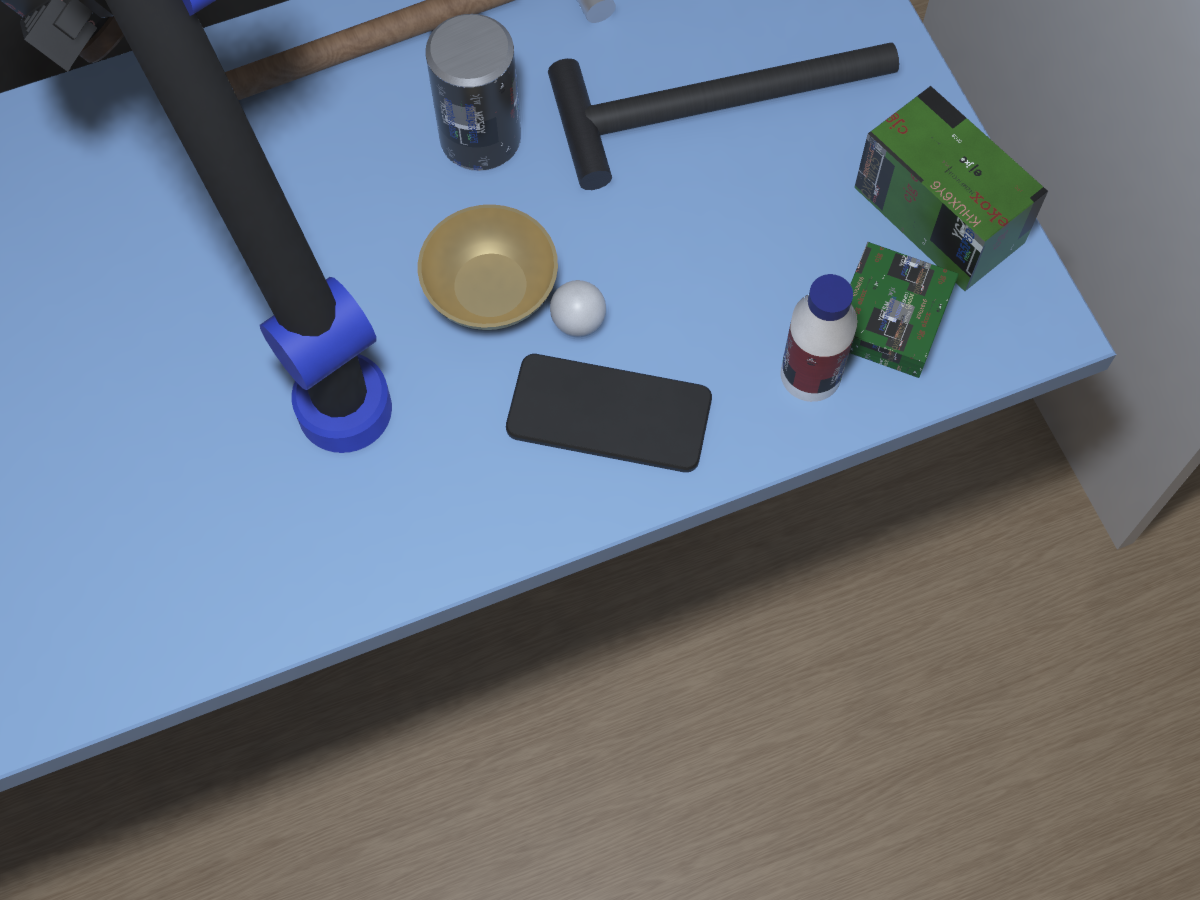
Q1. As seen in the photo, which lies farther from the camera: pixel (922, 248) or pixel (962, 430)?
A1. pixel (962, 430)

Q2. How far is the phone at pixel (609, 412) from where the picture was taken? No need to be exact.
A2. about 1.3 m

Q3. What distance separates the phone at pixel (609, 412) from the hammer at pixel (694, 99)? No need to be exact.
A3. about 0.3 m

